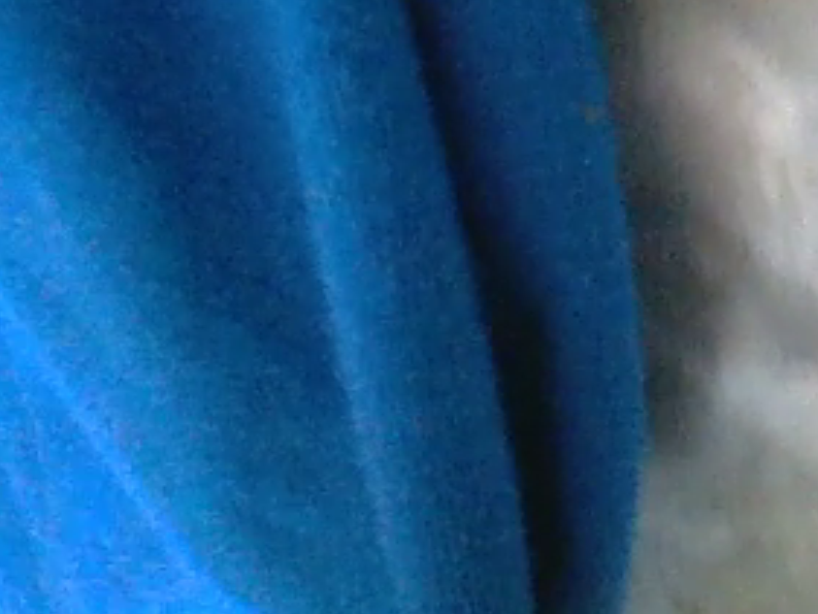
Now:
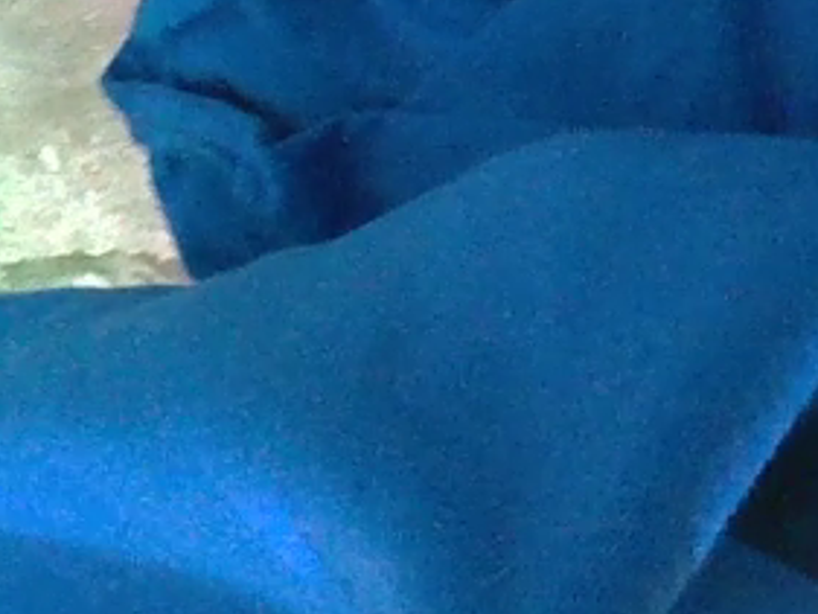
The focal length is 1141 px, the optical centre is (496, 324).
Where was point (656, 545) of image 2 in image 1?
moved
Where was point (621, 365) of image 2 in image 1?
moved
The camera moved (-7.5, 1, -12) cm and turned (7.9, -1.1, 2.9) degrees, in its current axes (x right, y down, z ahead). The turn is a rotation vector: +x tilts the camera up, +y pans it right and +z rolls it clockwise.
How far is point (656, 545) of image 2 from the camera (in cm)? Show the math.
Same point in image 1: it moved, so can't triangulate
Depth by eye ≈ 8.8 cm
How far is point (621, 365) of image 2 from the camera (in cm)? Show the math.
Same point in image 1: it moved, so can't triangulate
Depth by eye ≈ 10.7 cm
